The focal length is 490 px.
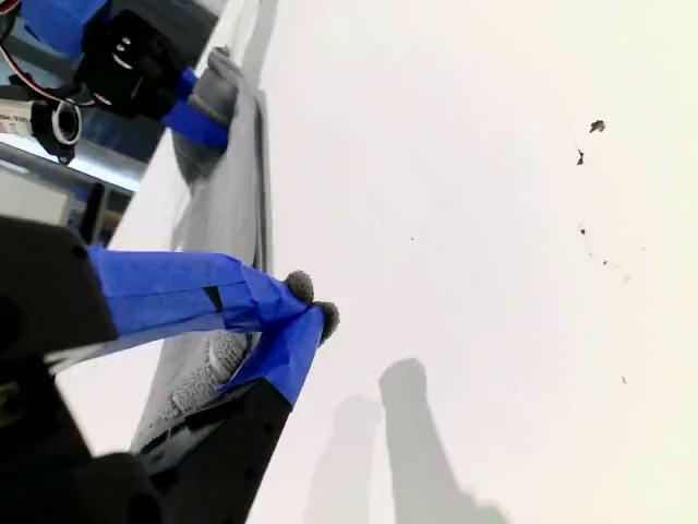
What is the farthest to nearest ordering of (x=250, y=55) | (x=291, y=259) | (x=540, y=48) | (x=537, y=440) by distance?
(x=250, y=55)
(x=291, y=259)
(x=540, y=48)
(x=537, y=440)

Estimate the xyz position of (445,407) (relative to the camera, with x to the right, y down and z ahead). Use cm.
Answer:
(2.5, 4.0, 13.5)

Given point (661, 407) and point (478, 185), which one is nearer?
point (661, 407)

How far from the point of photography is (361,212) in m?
0.20

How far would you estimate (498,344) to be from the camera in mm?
128

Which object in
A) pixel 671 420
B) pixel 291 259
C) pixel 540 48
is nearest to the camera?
pixel 671 420

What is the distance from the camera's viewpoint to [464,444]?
0.13 m

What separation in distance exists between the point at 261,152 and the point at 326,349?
0.17 m

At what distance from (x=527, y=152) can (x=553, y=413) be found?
2.80 inches

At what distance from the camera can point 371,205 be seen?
7.70 inches

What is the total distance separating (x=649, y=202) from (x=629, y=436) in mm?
49

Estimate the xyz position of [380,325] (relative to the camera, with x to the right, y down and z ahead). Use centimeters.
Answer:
(0.9, 2.2, 16.9)

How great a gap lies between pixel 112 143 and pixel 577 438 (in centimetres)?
224.9

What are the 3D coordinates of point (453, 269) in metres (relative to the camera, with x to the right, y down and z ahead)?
(0.030, 0.002, 0.149)

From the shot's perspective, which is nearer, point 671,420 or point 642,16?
point 671,420

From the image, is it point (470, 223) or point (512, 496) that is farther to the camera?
point (470, 223)

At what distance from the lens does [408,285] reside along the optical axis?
16.3 cm

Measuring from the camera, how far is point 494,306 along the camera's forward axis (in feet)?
0.43

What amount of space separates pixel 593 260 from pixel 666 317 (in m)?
0.02

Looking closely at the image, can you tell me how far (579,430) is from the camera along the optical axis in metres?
0.10

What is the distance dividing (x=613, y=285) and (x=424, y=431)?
64 mm

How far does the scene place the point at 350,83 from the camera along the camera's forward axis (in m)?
0.24

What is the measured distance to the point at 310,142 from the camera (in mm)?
259
